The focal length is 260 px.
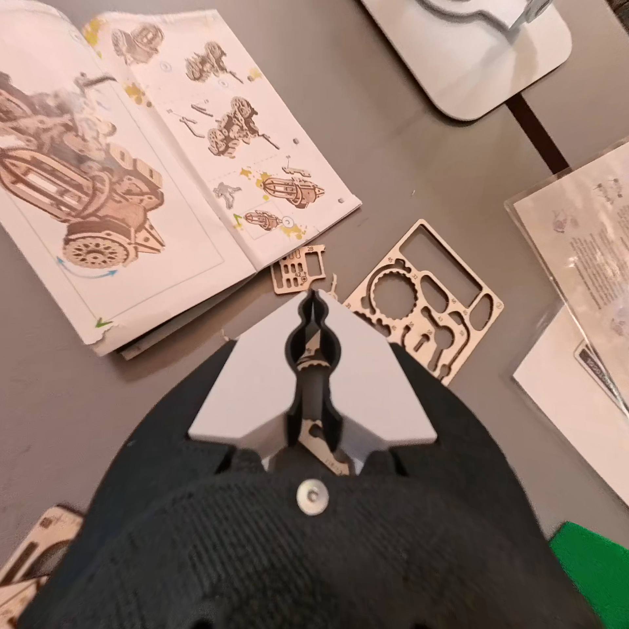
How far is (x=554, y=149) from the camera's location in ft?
0.732

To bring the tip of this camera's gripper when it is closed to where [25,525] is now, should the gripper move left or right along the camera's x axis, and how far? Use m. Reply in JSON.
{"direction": "left", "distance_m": 0.143}

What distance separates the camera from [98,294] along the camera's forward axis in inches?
5.00

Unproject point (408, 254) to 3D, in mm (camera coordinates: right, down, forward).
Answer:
(66, -42, 186)

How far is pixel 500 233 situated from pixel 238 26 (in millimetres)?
239

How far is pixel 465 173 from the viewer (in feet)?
0.669

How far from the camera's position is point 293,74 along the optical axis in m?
0.186

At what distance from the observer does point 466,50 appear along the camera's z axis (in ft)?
0.695

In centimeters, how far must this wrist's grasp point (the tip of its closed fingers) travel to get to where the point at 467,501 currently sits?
11.7

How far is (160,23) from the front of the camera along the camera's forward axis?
0.162 m

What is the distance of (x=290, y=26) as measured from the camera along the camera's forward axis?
189 millimetres

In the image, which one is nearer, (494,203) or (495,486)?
(495,486)

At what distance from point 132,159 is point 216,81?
0.270ft

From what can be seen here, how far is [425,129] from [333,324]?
19.1 centimetres

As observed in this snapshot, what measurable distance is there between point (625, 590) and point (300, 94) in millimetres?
351

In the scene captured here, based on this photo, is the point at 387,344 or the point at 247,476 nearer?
the point at 247,476

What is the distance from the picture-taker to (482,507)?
0.170ft

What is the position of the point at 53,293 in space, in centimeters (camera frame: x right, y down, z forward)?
(-12.2, -1.0, 12.3)

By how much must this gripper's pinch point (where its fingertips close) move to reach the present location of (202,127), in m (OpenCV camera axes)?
(-0.067, -0.097, 0.005)

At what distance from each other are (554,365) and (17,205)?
33.8cm

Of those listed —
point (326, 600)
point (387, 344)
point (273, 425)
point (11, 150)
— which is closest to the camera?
point (326, 600)

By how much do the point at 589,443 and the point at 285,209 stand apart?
0.908 feet

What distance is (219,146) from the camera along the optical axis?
0.159 meters

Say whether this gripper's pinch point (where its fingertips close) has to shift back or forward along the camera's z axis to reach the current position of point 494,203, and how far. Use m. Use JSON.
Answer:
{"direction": "forward", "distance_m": 0.053}

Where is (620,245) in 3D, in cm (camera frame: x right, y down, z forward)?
(26.0, -5.9, 22.4)

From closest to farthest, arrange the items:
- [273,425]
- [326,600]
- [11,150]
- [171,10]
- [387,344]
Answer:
[326,600] → [273,425] → [387,344] → [11,150] → [171,10]

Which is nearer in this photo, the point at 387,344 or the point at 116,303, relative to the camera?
the point at 387,344
